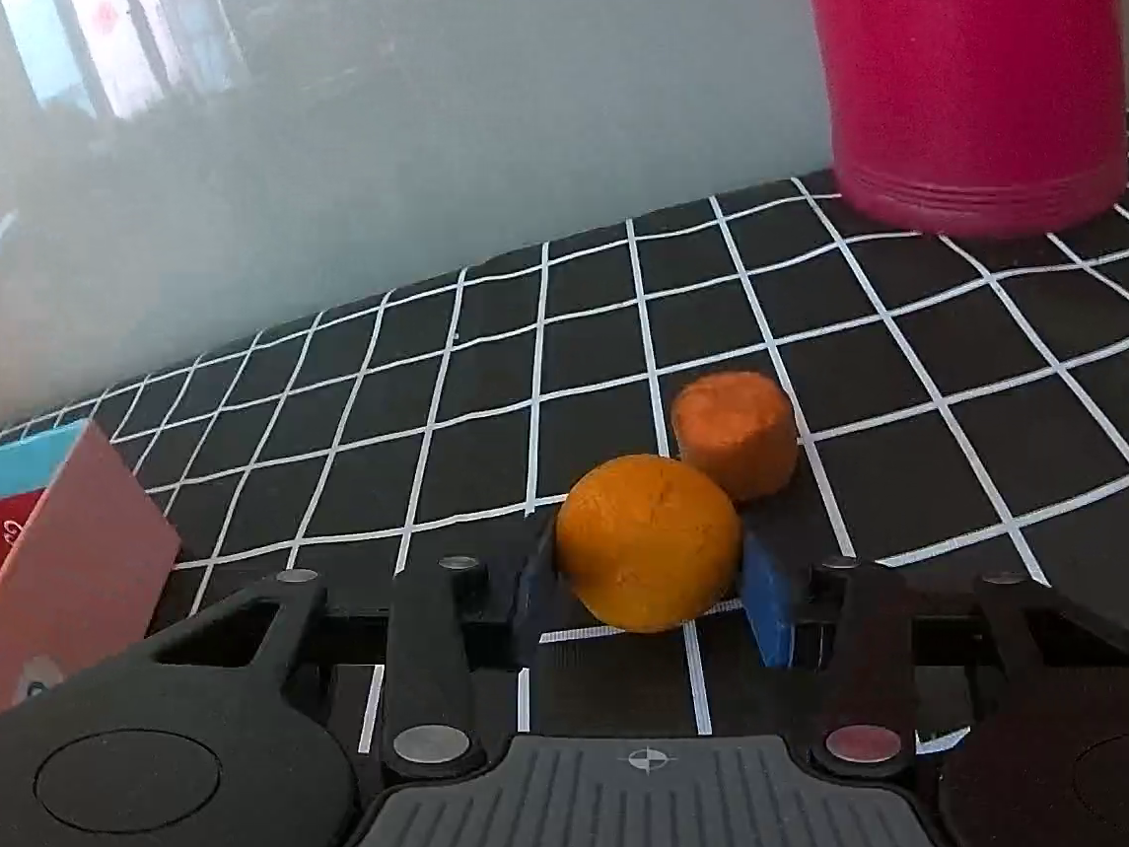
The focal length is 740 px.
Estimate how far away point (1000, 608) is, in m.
0.08
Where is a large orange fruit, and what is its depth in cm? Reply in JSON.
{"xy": [646, 533], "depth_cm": 13.1}
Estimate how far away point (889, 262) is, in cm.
25.1
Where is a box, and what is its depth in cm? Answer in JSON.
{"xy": [37, 551], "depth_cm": 14.6}
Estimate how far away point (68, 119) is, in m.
0.29
